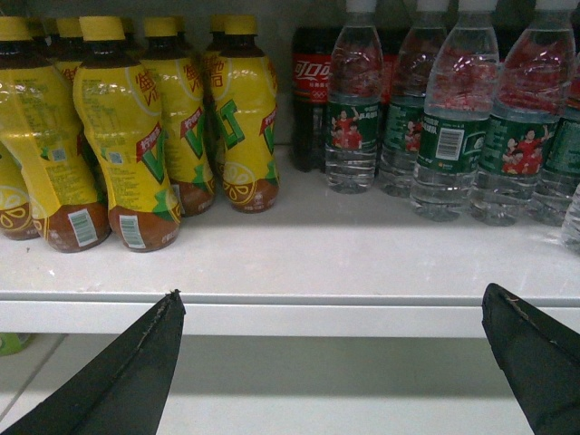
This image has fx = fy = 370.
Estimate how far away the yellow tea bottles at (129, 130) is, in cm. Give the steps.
Real span ≈ 5.9 cm
Opposite edges: (90, 142), (161, 121)
Span in the image = sqrt((161 - 90)^2 + (142 - 121)^2) = 74 px
Depth = focal length * real span / span in the image = 370 * 5.9 / 74 = 29.5 cm
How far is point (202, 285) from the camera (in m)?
0.318
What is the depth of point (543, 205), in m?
0.395
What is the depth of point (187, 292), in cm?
31.0
